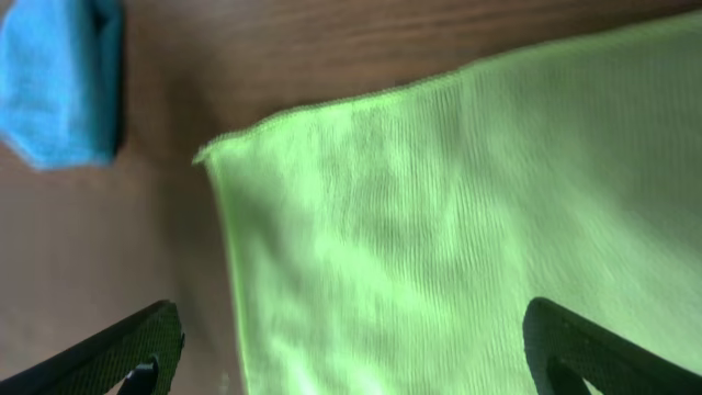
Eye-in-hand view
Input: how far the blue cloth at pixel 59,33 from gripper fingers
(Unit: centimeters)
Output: 34.0
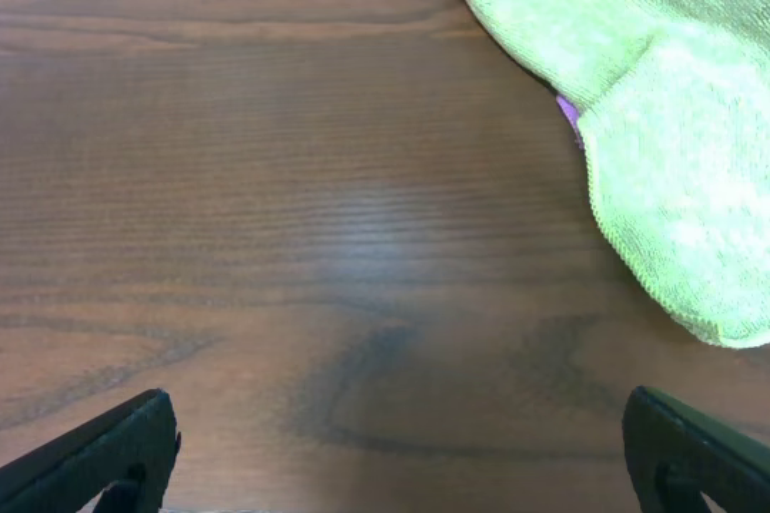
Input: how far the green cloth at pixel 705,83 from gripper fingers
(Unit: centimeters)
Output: 20.5
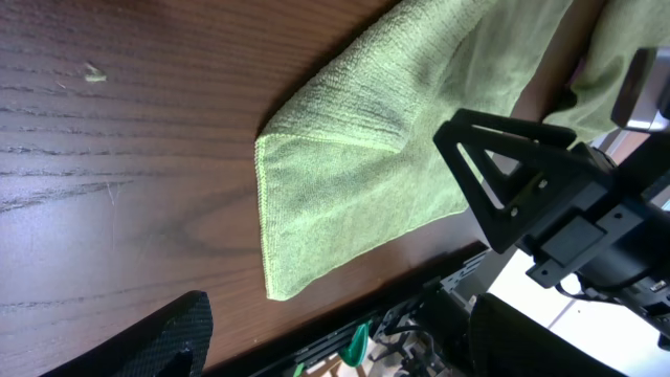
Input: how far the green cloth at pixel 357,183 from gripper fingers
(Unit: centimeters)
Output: 17.4
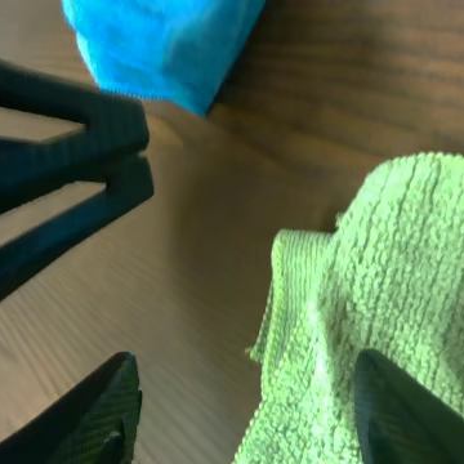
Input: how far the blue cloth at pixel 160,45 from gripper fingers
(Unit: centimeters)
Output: 20.9
